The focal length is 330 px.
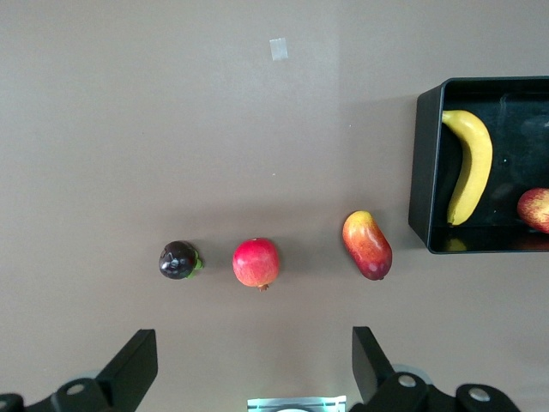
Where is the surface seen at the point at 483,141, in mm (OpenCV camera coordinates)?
(310, -103, 495)

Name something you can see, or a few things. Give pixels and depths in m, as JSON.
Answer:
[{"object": "banana", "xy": [469, 166], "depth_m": 0.514}, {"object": "box", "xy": [419, 172], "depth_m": 0.509}, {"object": "apple", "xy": [536, 209], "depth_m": 0.518}]

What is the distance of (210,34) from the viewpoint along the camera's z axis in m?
0.495

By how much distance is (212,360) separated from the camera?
637 millimetres

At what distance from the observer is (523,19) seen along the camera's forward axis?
49.2 cm

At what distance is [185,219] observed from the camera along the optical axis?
1.859ft

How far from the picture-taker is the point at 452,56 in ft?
1.655

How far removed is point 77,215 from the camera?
566 millimetres

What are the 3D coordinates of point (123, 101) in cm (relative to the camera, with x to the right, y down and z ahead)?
(-24.2, -17.0, 51.9)

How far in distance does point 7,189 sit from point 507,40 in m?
0.835

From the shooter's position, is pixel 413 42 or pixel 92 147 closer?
pixel 413 42

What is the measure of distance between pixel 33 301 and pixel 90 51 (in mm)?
455

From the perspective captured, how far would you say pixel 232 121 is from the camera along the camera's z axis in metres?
0.527

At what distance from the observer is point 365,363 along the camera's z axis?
0.411 ft

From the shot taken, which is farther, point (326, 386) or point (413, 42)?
point (326, 386)

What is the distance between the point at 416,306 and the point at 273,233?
0.980 feet

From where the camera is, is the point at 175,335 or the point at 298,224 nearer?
the point at 298,224

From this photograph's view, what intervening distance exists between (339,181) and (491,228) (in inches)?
10.79
